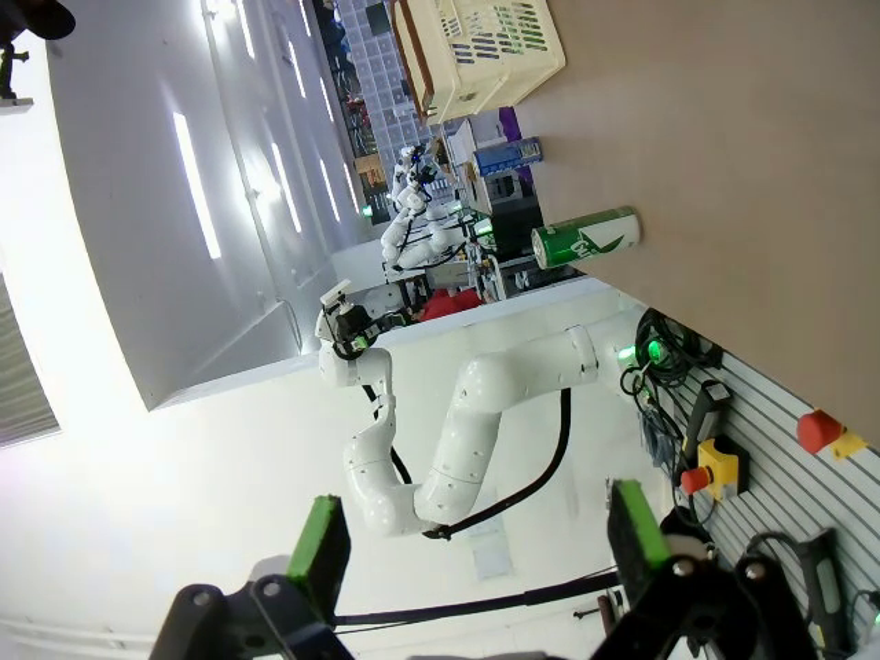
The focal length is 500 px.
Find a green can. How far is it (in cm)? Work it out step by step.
Position in the image: (587, 235)
Endpoints: (582, 217), (592, 256)
Apparent size = √((592 − 582)² + (256 − 217)²) = 40 px
True size ≈ 4.9 cm
Distance = focal length × true size / apparent size = 500 × 4.9 / 40 = 61.2 cm
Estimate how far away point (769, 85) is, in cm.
26.1
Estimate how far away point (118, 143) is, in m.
2.003
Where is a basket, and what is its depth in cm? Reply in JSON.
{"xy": [481, 40], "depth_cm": 59.7}
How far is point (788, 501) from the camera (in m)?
0.528
